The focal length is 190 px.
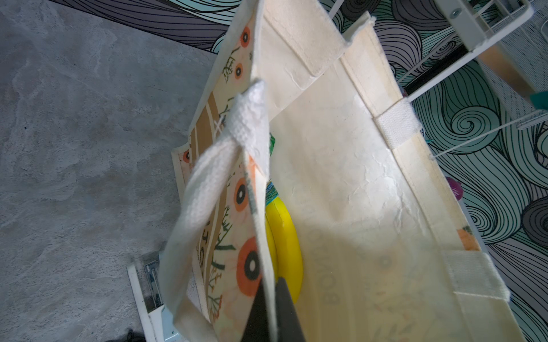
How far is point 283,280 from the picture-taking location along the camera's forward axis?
0.09m

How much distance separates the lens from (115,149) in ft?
1.00

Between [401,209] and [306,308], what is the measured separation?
187mm

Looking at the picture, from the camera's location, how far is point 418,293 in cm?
22.1

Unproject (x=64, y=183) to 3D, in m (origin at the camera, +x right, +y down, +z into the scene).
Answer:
(-0.282, 0.010, 0.262)

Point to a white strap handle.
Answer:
(207, 192)

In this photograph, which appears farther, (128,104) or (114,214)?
(128,104)

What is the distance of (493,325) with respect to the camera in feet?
0.57

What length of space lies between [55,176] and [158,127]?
150 millimetres

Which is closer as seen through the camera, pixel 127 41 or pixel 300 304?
pixel 300 304

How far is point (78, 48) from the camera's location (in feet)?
1.10

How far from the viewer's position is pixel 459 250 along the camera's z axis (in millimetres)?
195

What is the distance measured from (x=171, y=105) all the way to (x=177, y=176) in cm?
14.4

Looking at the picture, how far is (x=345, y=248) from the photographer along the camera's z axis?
282 millimetres

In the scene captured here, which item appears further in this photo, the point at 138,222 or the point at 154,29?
the point at 154,29

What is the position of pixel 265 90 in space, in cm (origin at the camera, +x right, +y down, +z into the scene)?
(-0.2, -3.5, 8.5)

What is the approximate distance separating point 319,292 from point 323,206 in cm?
11.8

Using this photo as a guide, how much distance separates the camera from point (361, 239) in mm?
270
